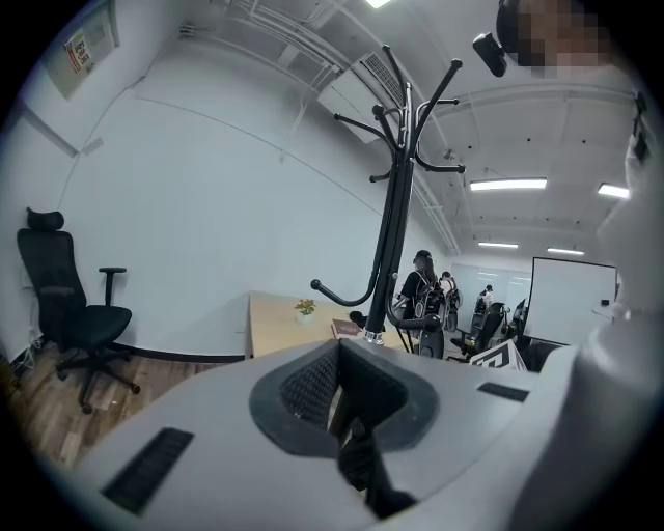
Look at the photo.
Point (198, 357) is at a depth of 1.001 m.
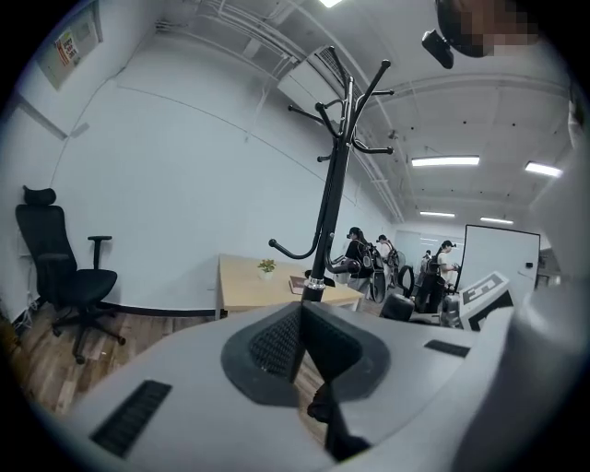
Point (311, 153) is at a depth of 1.936 m.
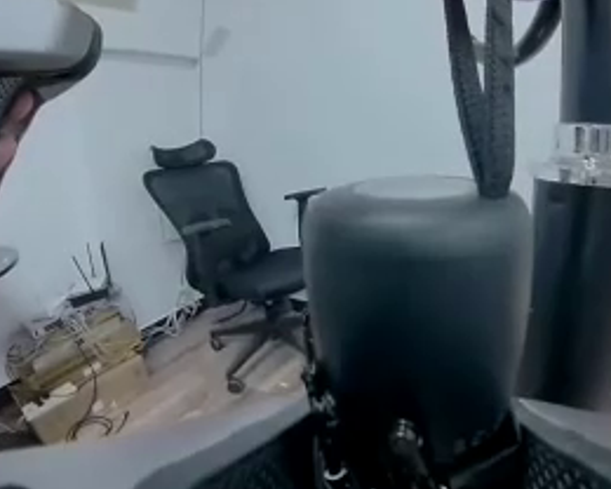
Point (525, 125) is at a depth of 1.106 m.
